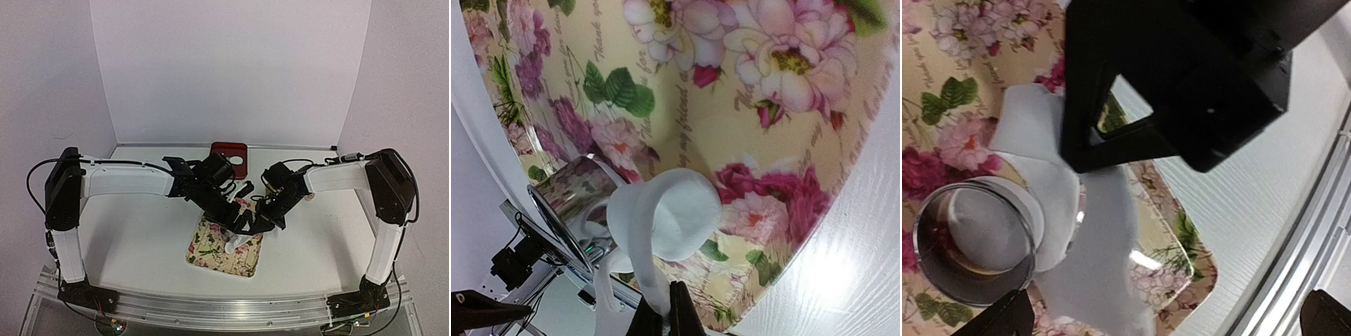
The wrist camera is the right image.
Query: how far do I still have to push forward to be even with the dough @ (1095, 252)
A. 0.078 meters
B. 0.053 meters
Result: A.
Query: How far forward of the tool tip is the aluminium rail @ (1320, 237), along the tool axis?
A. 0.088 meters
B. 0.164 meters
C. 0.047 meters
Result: B.
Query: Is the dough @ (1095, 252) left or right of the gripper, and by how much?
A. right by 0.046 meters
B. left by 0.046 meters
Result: B.
